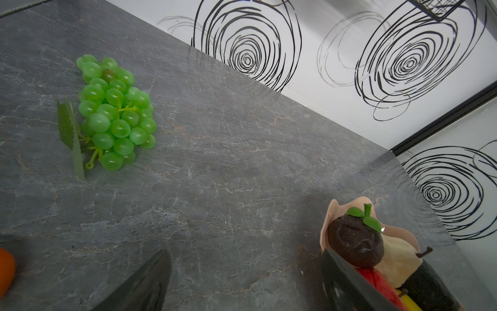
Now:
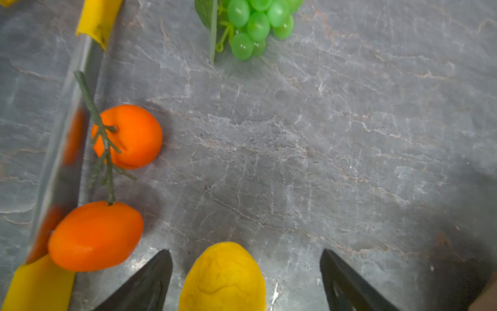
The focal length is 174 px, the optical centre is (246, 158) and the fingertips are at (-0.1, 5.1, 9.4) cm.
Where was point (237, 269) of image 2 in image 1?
out of view
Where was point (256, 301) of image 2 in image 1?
out of view
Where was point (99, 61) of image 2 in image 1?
out of view
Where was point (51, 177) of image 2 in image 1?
out of view
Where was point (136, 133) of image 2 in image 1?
out of view
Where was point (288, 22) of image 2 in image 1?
[149, 139]
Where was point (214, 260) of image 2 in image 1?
out of view
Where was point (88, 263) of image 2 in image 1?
out of view
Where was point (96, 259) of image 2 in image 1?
out of view
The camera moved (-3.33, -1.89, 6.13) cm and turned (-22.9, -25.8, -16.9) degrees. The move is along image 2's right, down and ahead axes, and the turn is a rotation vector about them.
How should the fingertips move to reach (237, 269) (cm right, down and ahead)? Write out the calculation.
In image 1: out of view, so can't triangulate
Depth: about 10.4 cm
Right of the camera: about -0.6 cm
Down from the camera: about 6.2 cm
Offset = (right, down, depth) - fingertips = (-0.6, 6.2, 10.4) - (-0.1, 5.1, 9.4) = (-0.5, 1.1, 1.0) cm
If I closed now, would that point be between the fingertips? maybe
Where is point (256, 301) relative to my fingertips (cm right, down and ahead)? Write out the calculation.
In image 1: out of view, so can't triangulate
Depth: about 10.1 cm
Right of the camera: about 0.6 cm
Down from the camera: about 7.8 cm
Offset = (right, down, depth) - fingertips = (0.6, 7.8, 10.1) - (-0.1, 5.1, 9.4) = (0.7, 2.7, 0.7) cm
If I closed now, would that point be between the fingertips? no
